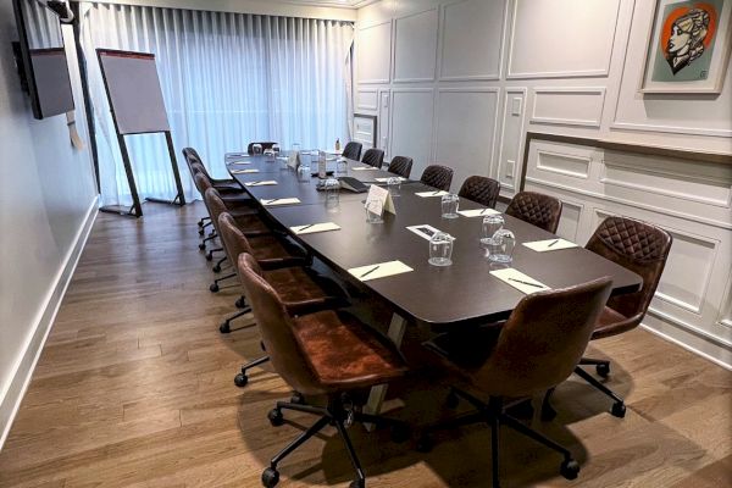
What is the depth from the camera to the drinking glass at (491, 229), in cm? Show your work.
Opposite edges: (490, 215), (490, 243)
Actual span parallel to the image plane ≈ 13.9 cm
Span in the image = 243 - 215 = 28 px
Focal length ≈ 450 px
Depth = focal length * actual span / span in the image = 450 * 13.9 / 28 = 223.4 cm
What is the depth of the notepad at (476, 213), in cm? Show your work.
Opposite edges: (459, 214), (499, 211)
Actual span parallel to the image plane ≈ 22.9 cm
Span in the image = sqrt((499 - 459)^2 + (214 - 211)^2) = 40 px
Depth = focal length * actual span / span in the image = 450 * 22.9 / 40 = 257.6 cm
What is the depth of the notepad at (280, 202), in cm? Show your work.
Opposite edges: (261, 203), (300, 200)
Actual span parallel to the image plane ≈ 24.4 cm
Span in the image = sqrt((300 - 261)^2 + (203 - 200)^2) = 39 px
Depth = focal length * actual span / span in the image = 450 * 24.4 / 39 = 281.5 cm
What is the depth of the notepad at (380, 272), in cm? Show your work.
Opposite edges: (353, 276), (408, 265)
Actual span parallel to the image plane ≈ 21.5 cm
Span in the image = sqrt((408 - 353)^2 + (276 - 265)^2) = 56 px
Depth = focal length * actual span / span in the image = 450 * 21.5 / 56 = 172.8 cm
